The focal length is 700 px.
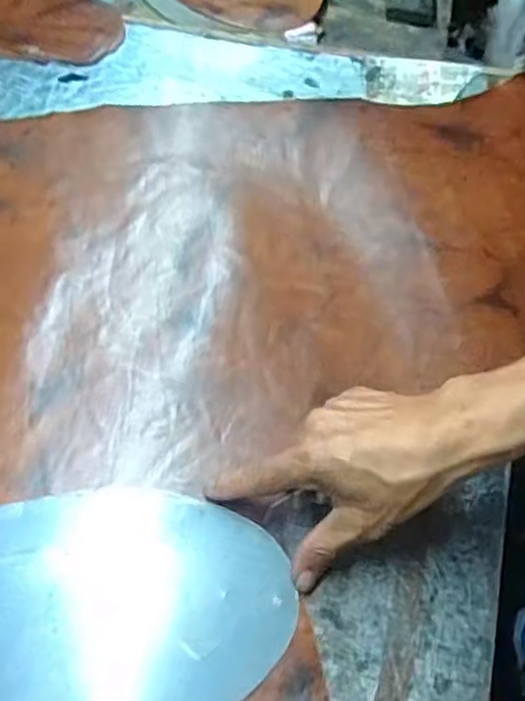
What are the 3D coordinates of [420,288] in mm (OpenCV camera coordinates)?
(122, -48, 544)

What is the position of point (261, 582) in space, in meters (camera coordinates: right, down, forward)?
(-0.001, 0.142, 0.436)

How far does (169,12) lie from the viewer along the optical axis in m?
0.760

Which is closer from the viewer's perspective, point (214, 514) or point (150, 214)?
point (214, 514)

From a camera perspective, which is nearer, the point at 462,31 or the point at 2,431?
the point at 2,431

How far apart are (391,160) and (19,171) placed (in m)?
0.325

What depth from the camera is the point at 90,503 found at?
1.489 feet

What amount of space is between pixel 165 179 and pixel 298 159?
0.118 meters

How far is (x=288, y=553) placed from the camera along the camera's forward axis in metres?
0.443

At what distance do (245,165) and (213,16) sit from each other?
25.0 centimetres

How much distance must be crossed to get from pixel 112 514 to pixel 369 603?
0.554 ft

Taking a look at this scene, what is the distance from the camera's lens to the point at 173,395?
495 millimetres

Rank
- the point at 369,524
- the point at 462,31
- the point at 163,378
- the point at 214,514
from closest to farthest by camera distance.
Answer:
the point at 369,524, the point at 214,514, the point at 163,378, the point at 462,31

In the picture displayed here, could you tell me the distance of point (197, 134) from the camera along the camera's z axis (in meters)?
0.635

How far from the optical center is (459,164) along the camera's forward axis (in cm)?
60.1

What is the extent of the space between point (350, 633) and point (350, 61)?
1.696ft

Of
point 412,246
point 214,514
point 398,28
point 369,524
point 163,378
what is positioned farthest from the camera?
point 398,28

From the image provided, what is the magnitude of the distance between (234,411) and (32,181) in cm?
28.1

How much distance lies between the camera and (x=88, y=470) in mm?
464

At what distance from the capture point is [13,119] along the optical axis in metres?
0.645

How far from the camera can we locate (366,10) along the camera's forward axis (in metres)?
0.778

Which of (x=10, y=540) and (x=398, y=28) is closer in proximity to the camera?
(x=10, y=540)

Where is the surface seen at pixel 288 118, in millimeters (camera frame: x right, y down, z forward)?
(24, -212, 635)
